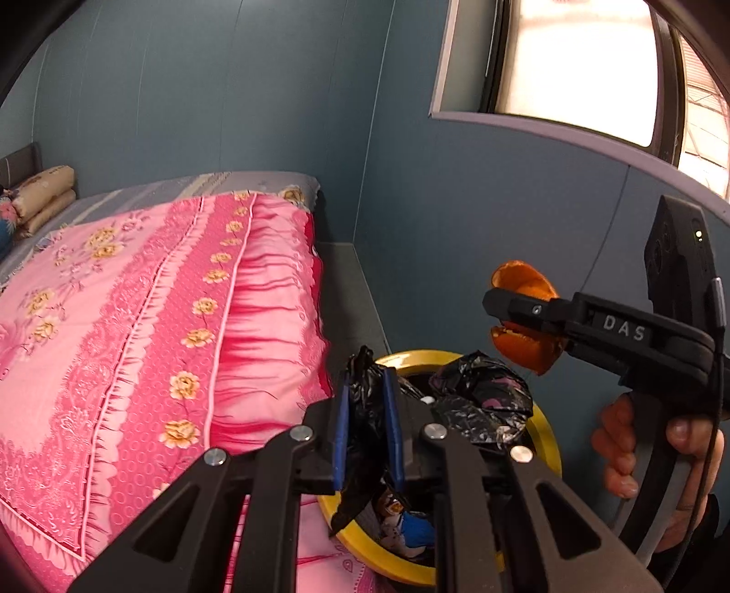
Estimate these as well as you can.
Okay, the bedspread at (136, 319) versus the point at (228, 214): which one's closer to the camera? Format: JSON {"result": "bedspread at (136, 319)"}
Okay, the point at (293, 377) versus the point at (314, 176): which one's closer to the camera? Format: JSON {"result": "point at (293, 377)"}
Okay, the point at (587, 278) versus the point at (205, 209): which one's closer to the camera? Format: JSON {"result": "point at (587, 278)"}
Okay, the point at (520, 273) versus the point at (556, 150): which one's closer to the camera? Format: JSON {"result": "point at (520, 273)"}
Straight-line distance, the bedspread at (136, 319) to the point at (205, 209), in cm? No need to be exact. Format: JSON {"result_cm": 51}
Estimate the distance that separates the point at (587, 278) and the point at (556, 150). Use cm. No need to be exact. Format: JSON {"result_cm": 21}
